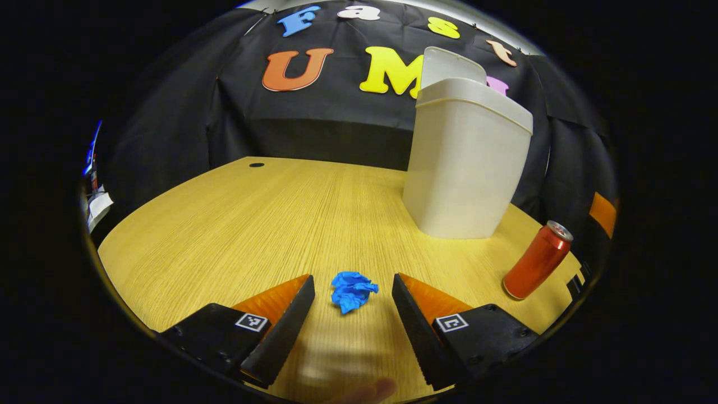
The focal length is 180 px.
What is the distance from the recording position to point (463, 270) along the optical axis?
0.19 metres

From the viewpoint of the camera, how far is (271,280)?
145 millimetres

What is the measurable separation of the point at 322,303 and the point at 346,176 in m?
0.40

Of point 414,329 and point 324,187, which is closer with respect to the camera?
point 414,329

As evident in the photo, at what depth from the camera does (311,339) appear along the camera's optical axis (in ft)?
0.32

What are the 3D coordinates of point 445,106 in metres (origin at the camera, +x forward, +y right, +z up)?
(0.185, 0.119, 0.154)

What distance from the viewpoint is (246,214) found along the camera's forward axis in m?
0.24

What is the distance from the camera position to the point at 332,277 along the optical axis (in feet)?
0.55

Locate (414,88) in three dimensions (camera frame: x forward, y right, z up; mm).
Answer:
(504, 213, 500)

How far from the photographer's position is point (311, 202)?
1.022 ft

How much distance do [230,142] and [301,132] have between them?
0.34 meters

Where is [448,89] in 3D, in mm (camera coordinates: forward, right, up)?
(168, 122, 179)

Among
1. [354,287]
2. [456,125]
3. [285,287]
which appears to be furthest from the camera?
[456,125]

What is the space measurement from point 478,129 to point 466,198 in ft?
0.38

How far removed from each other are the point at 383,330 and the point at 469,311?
8.1 centimetres

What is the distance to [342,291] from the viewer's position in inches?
5.48

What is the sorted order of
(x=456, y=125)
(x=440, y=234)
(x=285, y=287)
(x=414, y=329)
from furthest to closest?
(x=440, y=234) → (x=456, y=125) → (x=285, y=287) → (x=414, y=329)

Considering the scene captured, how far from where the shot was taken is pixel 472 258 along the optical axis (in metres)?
0.21

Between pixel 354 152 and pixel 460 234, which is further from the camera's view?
pixel 354 152

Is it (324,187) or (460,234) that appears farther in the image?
(324,187)

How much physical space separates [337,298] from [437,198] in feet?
0.65

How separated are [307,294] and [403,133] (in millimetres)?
620

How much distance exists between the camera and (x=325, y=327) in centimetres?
11.2
